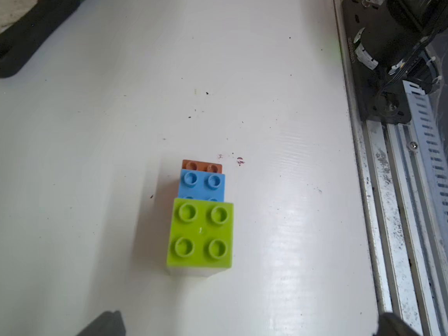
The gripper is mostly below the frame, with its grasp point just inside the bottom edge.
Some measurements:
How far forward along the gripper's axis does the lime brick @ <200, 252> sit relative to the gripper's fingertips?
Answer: Estimated 4.3 centimetres.
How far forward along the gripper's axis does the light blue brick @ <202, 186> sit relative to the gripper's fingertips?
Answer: Estimated 10.4 centimetres.
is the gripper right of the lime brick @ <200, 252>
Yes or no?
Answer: Yes.
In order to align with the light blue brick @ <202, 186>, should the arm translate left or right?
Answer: That's left.
